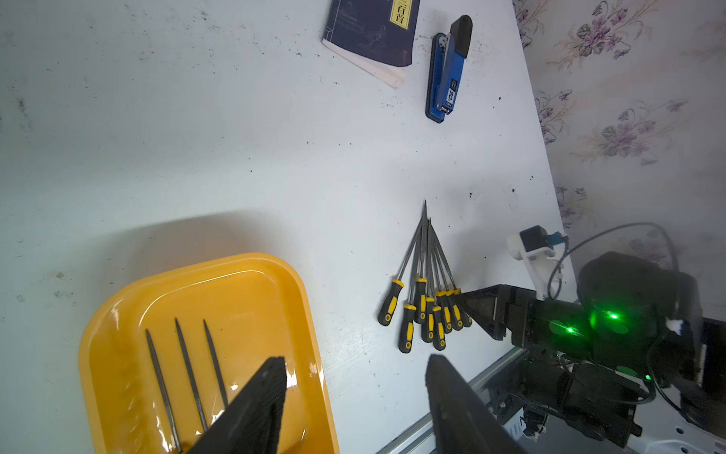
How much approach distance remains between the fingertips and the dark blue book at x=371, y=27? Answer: About 40.0 cm along the axis.
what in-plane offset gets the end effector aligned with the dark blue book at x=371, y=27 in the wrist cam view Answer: Adjust 2.1 cm to the right and 16.1 cm up.
